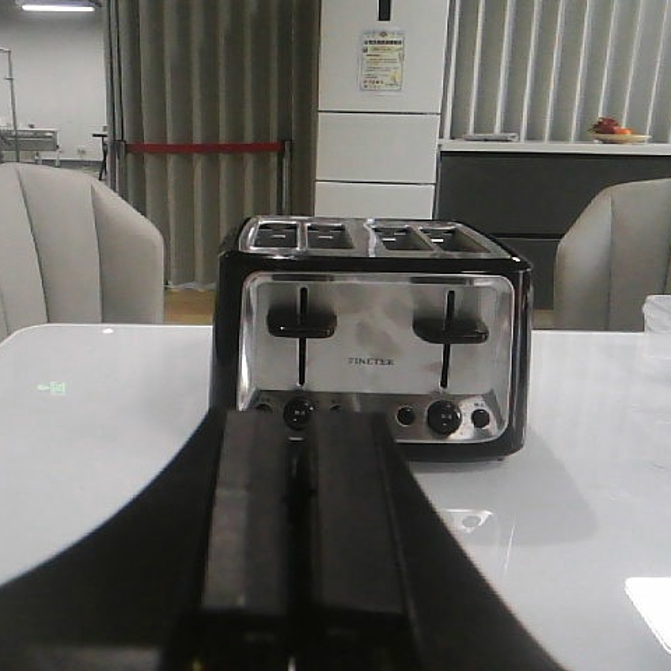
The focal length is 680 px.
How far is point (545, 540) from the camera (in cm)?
47.7
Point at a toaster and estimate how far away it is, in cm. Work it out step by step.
Position in the image: (394, 318)
Edge pixels: (215, 328), (529, 345)
Size in the image = √((529 − 215)² + (345 − 328)²) = 314 px
Real size ≈ 25.0 cm
Distance = focal length × real size ÷ size in the image = 680 × 25.0 ÷ 314 = 54.1 cm
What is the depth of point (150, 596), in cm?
6.8
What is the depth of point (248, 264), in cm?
53.5
